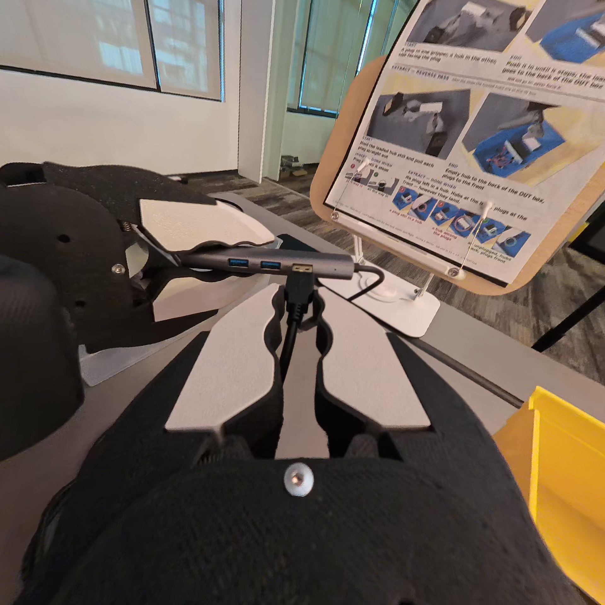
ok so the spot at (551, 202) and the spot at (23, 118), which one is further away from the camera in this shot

the spot at (23, 118)

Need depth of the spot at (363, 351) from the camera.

3.4 inches

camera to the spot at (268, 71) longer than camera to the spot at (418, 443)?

yes

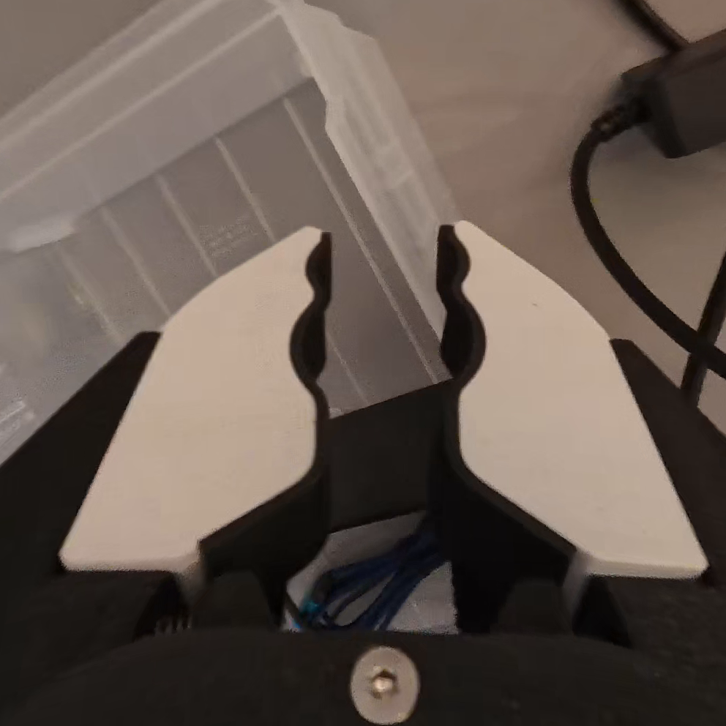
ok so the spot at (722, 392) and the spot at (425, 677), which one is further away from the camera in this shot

the spot at (722, 392)

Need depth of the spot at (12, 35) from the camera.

9.1 inches

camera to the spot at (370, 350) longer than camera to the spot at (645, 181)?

yes

